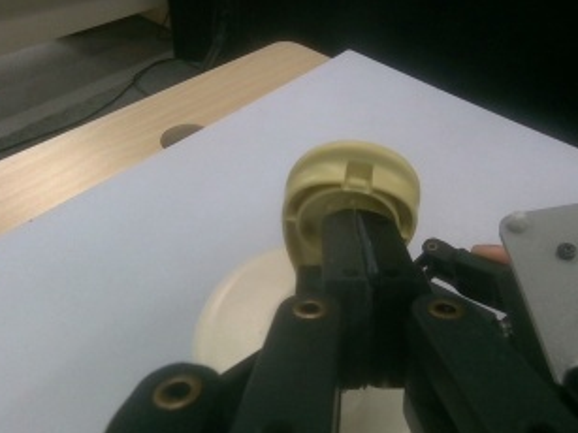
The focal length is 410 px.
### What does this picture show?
A dark robotic gripper holds a pale yellow round plastic piece above a white surface, with a rounded off-white object below it.

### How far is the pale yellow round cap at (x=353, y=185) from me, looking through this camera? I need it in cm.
Roughly 9.9 cm.

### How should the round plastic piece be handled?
Grip it firmly but gently so it doesn't slip or get bent.

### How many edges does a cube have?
Twelve edges

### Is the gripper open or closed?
It looks closed, with its dark fingers together at the round yellow piece.

